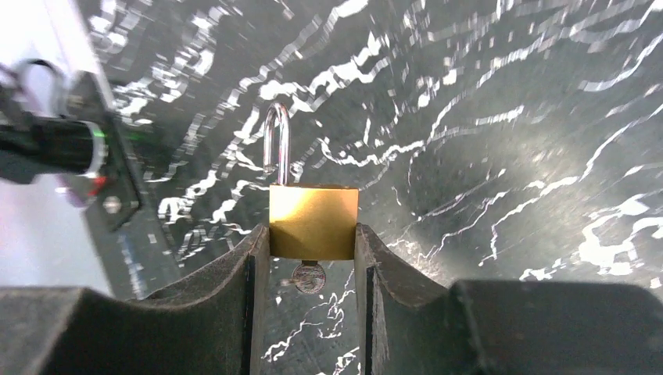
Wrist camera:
Pixel (443, 244) has a depth from the camera of 0.225 m.
Between pixel (63, 17) and pixel (0, 165), the greater distance from the camera belongs to pixel (63, 17).
The range from the camera to pixel (181, 123) is 0.342 m.
Pixel (302, 226) lies at roughly 0.139 m from the camera.
Pixel (514, 56) sits 0.204 m from the camera.
distance from pixel (63, 17) to pixel (514, 56) is roughly 0.546 m
